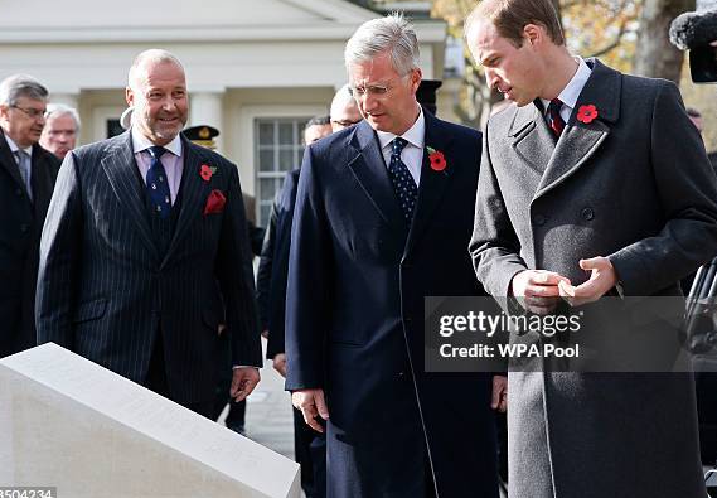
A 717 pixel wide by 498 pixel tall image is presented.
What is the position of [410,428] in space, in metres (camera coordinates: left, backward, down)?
(-0.18, -4.56, 0.63)

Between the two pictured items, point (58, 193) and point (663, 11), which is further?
point (663, 11)

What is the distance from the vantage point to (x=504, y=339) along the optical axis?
168 inches

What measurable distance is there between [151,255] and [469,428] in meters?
1.45

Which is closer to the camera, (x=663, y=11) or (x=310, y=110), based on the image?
(x=663, y=11)

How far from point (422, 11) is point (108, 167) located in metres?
19.8

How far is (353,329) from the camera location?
15.2 feet

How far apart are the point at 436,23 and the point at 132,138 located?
17425 millimetres

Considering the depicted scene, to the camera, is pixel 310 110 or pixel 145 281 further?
pixel 310 110

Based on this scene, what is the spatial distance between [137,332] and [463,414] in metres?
1.37

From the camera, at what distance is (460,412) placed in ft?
15.1

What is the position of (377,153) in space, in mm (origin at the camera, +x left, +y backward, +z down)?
(-69, -4683, -348)

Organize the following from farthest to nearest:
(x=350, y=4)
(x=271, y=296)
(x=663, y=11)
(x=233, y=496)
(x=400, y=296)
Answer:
(x=350, y=4), (x=663, y=11), (x=271, y=296), (x=400, y=296), (x=233, y=496)

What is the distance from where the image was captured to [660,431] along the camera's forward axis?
11.1 feet

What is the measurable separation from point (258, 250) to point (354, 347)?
4.85 m

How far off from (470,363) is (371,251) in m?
0.54

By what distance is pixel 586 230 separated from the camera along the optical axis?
3454 millimetres

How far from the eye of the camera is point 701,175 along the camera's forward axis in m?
3.43

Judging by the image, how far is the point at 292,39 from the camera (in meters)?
21.9

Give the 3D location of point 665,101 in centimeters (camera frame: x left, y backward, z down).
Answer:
(-82, -345, -39)

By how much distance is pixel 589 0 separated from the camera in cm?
3828

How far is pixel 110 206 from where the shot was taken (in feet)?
16.8

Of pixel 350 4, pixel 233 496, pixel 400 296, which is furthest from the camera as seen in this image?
pixel 350 4
